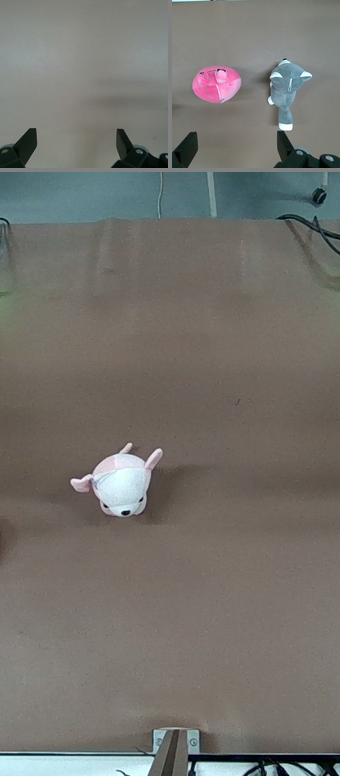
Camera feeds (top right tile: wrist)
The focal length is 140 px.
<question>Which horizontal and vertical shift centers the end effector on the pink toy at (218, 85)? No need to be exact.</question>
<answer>Left by 8 cm, then up by 2 cm</answer>
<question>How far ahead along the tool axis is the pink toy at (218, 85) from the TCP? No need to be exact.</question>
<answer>31 cm</answer>
